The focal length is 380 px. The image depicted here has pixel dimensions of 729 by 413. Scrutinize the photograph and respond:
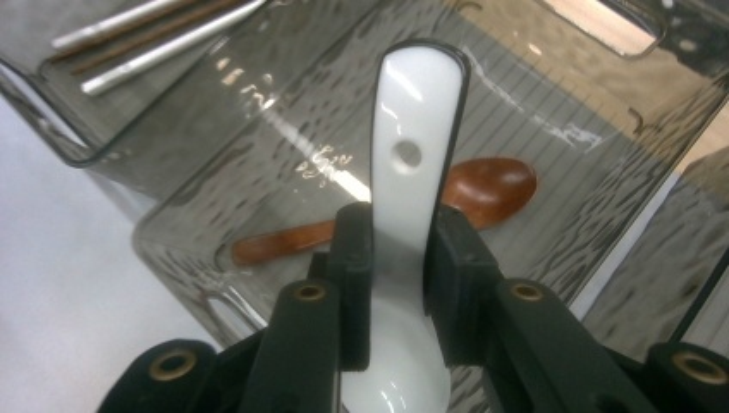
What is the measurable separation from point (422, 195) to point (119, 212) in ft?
0.770

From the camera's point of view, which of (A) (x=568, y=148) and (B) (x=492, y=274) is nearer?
(B) (x=492, y=274)

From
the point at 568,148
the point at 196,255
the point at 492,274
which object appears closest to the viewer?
the point at 492,274

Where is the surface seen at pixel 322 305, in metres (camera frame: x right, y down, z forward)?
(-0.007, 0.017, 0.066)

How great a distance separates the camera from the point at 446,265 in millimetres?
78

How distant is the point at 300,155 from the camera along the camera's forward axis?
0.800 ft

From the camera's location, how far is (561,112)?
24.4 centimetres

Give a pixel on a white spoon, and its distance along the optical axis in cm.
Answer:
(411, 172), 7.9 cm

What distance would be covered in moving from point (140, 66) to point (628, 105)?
1.083ft

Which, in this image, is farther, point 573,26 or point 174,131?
point 573,26

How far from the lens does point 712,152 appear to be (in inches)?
9.01

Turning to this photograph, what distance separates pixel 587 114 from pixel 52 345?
0.363m

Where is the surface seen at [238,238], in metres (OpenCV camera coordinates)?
(-0.078, 0.020, 0.231)

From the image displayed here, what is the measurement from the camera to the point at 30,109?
7.24 inches

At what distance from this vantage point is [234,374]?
6.2cm

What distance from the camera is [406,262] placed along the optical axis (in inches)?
3.32

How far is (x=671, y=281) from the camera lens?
0.168 metres

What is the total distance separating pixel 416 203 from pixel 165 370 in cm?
5.4

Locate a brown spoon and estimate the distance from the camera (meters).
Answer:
(480,190), 0.211 meters
